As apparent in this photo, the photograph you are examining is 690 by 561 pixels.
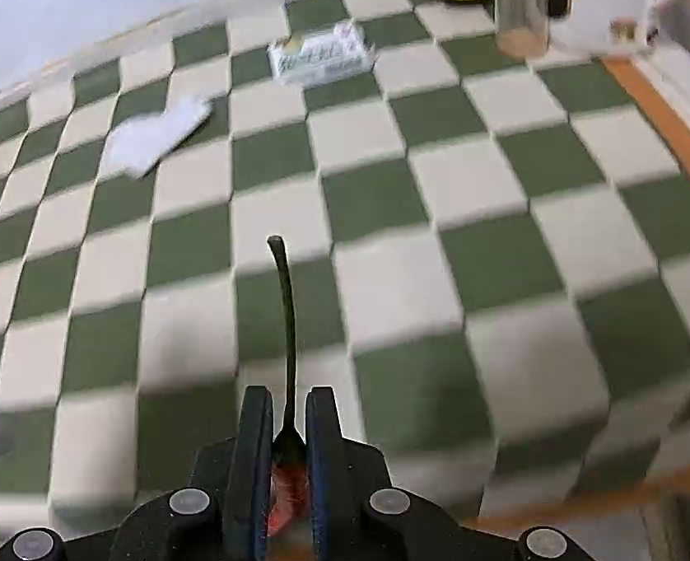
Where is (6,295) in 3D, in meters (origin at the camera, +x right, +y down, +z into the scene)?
(-0.318, 0.015, 0.406)

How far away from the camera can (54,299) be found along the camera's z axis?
392mm

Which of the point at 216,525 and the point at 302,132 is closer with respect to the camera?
the point at 216,525

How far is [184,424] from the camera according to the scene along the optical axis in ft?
1.027

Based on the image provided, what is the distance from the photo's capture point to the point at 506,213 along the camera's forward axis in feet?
1.185

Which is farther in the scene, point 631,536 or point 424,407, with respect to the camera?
point 631,536

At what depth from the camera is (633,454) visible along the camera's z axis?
0.329 meters

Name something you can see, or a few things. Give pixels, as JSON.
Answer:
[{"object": "thin green stem", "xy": [289, 322]}, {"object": "red chili pepper", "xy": [286, 492]}]

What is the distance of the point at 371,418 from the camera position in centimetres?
29.8

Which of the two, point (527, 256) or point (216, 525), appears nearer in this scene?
point (216, 525)

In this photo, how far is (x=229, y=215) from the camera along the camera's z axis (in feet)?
1.335

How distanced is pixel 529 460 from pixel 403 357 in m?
0.106

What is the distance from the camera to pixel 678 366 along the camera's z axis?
10.88 inches

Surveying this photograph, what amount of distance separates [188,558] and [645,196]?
398 mm

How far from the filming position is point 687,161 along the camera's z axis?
35.8 centimetres

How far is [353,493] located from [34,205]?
20.65 inches

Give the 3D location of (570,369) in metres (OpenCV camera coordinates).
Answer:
(0.141, 0.055, 0.292)
